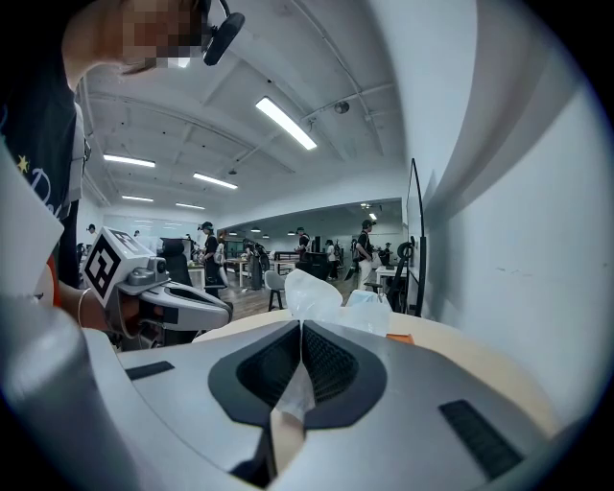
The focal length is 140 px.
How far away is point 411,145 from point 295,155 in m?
2.741

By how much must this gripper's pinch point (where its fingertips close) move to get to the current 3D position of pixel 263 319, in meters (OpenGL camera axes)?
(-0.181, -0.273, -0.487)

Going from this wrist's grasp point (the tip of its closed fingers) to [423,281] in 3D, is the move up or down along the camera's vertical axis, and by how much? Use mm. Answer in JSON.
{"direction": "down", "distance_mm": 166}

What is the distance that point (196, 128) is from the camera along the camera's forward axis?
81.91 inches

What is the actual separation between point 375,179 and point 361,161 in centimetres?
59.4

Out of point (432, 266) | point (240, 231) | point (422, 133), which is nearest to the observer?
point (422, 133)

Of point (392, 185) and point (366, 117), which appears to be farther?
point (392, 185)

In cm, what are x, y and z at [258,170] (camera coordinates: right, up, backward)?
(-144.3, 235.8, -403.5)

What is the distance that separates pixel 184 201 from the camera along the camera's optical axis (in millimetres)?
4876

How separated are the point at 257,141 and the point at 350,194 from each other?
241.3cm

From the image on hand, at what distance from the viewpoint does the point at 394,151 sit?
2.485 meters

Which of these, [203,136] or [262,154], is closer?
[203,136]

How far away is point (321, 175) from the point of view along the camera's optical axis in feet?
11.568

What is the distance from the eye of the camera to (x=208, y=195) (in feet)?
17.490

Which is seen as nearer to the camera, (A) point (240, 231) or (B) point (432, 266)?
(B) point (432, 266)

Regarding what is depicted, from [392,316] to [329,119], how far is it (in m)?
2.851

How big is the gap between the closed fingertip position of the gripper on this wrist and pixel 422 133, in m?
1.499

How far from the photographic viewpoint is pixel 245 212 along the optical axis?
526.5 centimetres

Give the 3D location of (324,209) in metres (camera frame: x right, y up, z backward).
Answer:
(0.488, 0.950, -3.600)

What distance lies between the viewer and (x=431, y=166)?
0.783m

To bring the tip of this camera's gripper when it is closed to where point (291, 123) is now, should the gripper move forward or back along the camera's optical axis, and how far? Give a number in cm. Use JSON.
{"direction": "forward", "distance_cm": 157.6}

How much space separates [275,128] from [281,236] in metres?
3.726

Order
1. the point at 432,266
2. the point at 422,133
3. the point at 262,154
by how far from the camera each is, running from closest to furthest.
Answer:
the point at 422,133 → the point at 432,266 → the point at 262,154

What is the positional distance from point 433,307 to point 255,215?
517.7 centimetres

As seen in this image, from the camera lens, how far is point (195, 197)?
509.0 cm

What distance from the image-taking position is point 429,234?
1.582 m

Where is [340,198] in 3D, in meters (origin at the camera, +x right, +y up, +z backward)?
(0.817, 1.133, -3.282)
